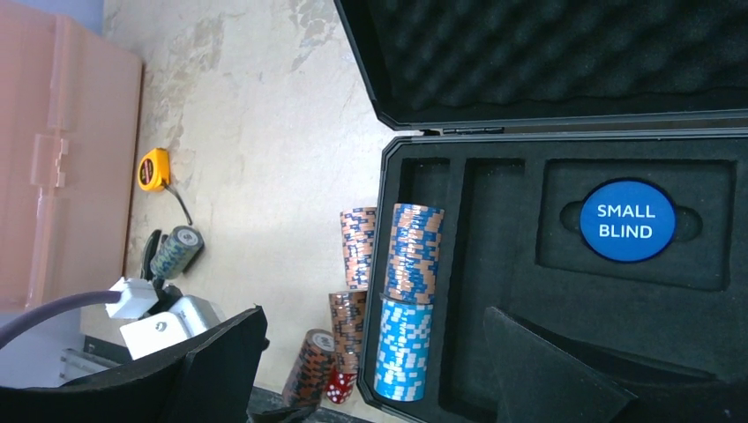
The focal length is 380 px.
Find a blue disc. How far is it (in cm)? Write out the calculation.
Location: (627, 219)
Edges: (628, 181), (628, 261)
Size in the image = 261 - 181 = 80 px
Real size ≈ 4.8 cm
Depth = focal length × real size / size in the image = 380 × 4.8 / 80 = 22.8 cm
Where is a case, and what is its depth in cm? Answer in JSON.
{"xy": [476, 66], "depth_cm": 25.0}
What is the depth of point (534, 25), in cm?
22.0
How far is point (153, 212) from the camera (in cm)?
58.5
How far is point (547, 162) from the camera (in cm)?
23.9
